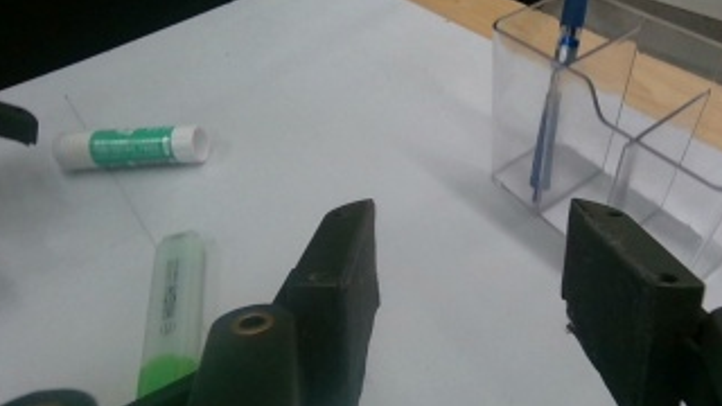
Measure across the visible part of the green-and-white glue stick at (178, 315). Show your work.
Real span ~ 2.5 cm
Edges: (150, 312), (199, 318)
Span in the image = sqrt((199 - 150)**2 + (318 - 312)**2) = 49 px
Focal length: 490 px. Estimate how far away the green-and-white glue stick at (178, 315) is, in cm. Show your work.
Distance = focal length * real span / span in the image = 490 * 2.5 / 49 = 25.0 cm
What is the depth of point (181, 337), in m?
0.233
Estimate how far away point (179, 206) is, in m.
0.309
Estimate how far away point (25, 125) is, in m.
0.291
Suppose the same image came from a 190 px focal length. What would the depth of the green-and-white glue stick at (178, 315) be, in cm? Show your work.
Distance = focal length * real span / span in the image = 190 * 2.5 / 49 = 9.7 cm
